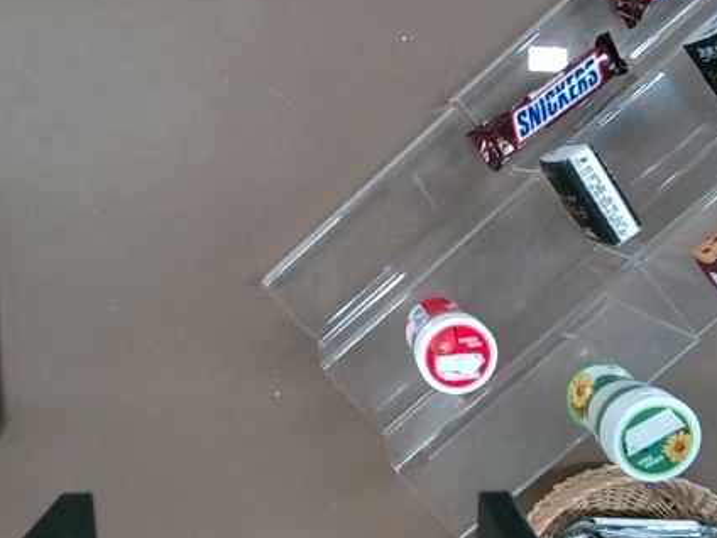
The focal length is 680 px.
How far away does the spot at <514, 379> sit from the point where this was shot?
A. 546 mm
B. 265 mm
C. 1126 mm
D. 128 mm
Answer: A
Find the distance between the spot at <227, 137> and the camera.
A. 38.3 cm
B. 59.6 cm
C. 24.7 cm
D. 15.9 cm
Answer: B
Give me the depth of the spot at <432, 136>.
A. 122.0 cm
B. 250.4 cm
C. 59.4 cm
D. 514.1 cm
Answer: C
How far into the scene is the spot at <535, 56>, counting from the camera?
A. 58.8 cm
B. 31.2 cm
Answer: A
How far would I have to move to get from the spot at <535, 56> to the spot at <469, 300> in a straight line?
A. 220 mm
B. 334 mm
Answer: A
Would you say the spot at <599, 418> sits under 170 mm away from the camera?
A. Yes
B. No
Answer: B
